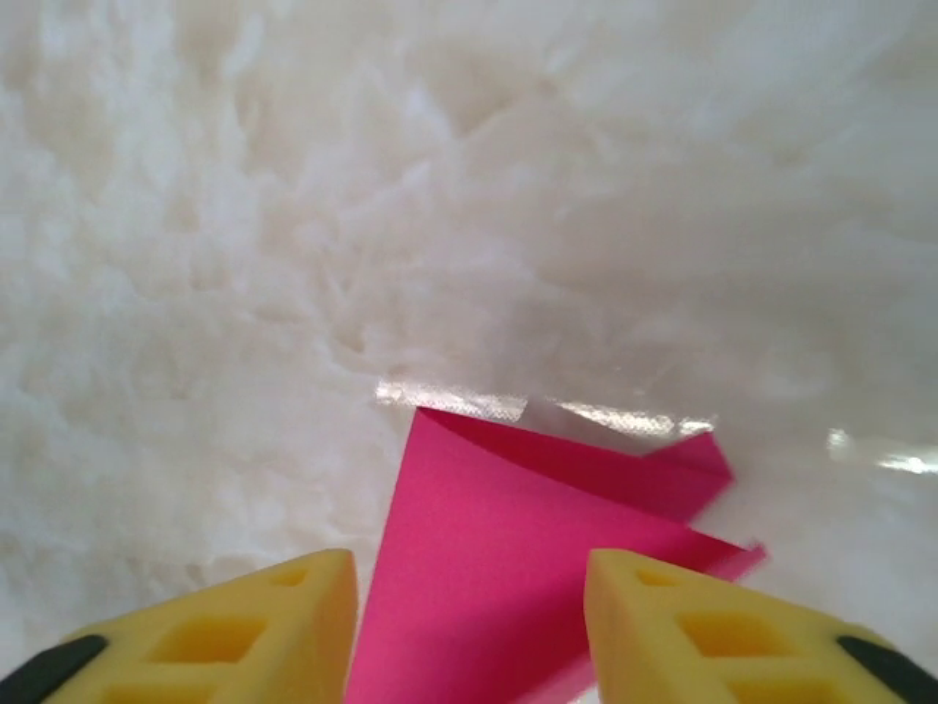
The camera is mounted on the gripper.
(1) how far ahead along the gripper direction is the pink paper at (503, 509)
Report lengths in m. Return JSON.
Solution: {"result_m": 0.048}
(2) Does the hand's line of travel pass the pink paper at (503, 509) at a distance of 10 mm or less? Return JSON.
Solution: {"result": false}
